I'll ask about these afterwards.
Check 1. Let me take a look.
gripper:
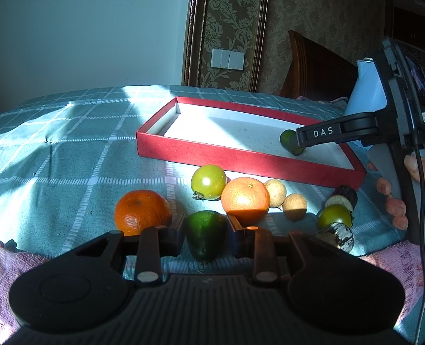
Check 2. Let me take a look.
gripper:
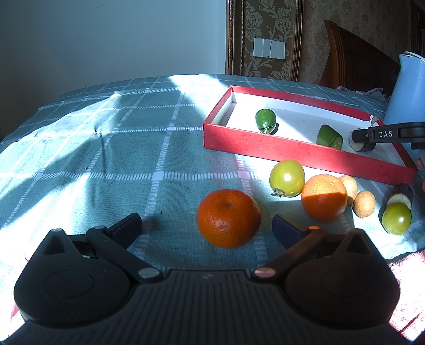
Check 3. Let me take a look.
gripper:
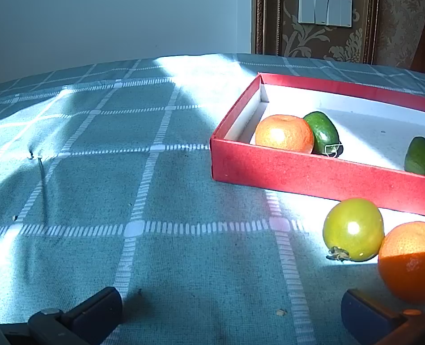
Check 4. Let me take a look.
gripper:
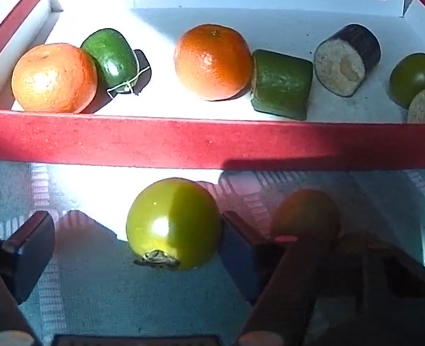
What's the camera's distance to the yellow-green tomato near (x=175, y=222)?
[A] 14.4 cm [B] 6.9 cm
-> A
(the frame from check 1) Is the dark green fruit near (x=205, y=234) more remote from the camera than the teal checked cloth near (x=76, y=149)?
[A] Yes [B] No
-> B
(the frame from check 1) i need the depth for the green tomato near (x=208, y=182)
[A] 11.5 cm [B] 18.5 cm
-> B
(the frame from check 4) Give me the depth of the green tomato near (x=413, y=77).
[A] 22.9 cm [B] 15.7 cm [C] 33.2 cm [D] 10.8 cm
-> A
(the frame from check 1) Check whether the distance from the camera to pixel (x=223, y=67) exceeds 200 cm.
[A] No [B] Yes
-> A
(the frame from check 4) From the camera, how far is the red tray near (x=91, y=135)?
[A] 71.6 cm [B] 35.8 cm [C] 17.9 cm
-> C
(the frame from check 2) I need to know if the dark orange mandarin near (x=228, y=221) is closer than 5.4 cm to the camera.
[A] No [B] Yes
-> A
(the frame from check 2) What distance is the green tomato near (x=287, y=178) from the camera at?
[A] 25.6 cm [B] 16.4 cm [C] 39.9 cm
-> B
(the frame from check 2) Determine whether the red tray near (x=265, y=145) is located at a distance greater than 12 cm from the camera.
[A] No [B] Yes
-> B
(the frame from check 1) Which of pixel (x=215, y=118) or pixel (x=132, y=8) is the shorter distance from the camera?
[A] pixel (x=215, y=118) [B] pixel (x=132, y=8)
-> A
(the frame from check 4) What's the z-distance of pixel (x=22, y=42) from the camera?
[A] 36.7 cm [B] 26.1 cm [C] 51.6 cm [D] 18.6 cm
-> B
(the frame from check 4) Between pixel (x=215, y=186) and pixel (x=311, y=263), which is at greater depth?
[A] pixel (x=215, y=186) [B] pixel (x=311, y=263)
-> A
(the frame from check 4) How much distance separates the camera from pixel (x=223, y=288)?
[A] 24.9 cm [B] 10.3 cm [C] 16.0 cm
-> C
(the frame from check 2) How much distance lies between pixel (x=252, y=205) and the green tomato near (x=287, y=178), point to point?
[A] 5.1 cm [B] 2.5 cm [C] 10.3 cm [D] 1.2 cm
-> A
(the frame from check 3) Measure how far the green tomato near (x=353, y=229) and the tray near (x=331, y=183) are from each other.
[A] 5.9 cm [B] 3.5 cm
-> A
